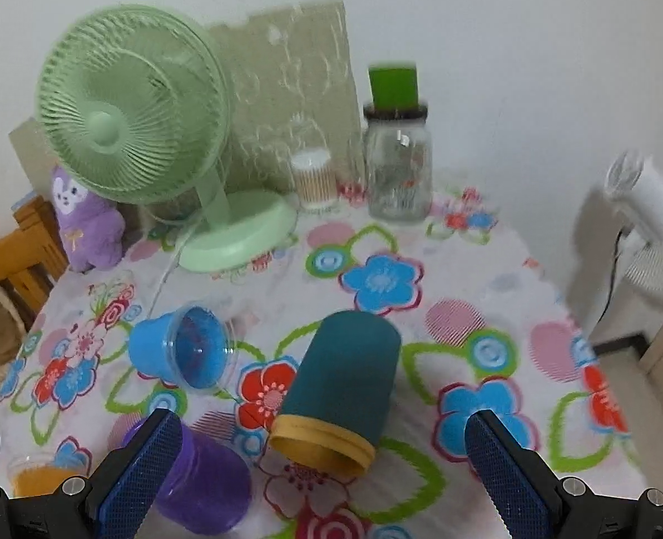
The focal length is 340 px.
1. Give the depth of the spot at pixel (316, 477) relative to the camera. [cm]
20.0 cm.
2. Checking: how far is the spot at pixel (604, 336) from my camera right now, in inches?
34.3 in.
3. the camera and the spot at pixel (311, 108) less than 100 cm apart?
Yes.
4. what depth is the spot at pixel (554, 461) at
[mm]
174 mm.
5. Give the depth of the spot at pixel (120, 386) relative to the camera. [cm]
28.1 cm.
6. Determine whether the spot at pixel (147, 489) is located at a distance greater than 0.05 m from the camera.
Yes.
